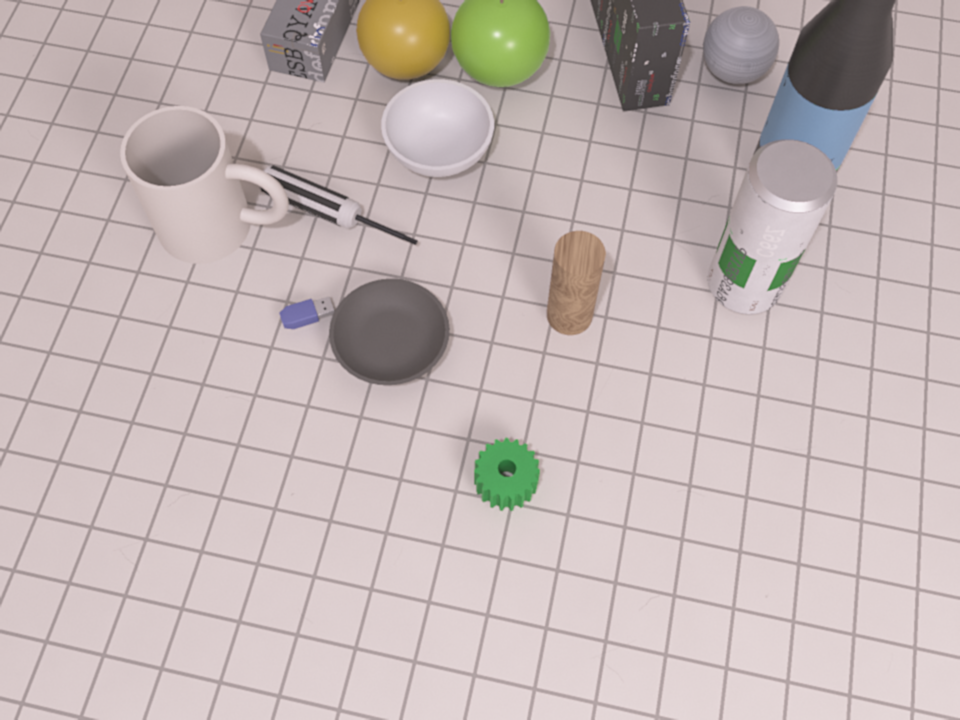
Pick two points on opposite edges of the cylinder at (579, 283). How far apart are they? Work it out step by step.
Physical span ≈ 3.1 cm
Endpoints: (550, 279), (598, 286)
Span in the image = √((598 − 550)² + (286 − 279)²) = 49 px
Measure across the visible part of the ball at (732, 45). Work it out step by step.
Physical span ≈ 5.5 cm
Endpoints: (703, 45), (778, 45)
Span in the image = 778 − 703 = 75 px
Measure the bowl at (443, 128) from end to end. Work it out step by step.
Physical span ≈ 8.2 cm
Endpoints: (382, 128), (493, 128)
Span in the image = 493 − 382 = 111 px
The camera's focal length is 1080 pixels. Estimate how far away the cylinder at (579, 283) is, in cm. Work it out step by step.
Distance = focal length × physical span ÷ span in the image = 1080 × 3.1 ÷ 49 = 68.3 cm
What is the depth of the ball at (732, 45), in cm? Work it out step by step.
Distance = focal length × physical span ÷ span in the image = 1080 × 5.5 ÷ 75 = 79.2 cm
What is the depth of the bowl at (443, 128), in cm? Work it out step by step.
Distance = focal length × physical span ÷ span in the image = 1080 × 8.2 ÷ 111 = 79.8 cm
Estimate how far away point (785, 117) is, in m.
0.715
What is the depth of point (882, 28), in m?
0.640
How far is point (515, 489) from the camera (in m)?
0.669
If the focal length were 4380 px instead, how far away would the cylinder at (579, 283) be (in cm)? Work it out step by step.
Distance = focal length × physical span ÷ span in the image = 4380 × 3.1 ÷ 49 = 277.1 cm
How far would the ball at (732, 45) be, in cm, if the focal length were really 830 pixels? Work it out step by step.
Distance = focal length × physical span ÷ span in the image = 830 × 5.5 ÷ 75 = 60.9 cm
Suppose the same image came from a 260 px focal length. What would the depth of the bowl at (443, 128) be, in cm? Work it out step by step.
Distance = focal length × physical span ÷ span in the image = 260 × 8.2 ÷ 111 = 19.2 cm
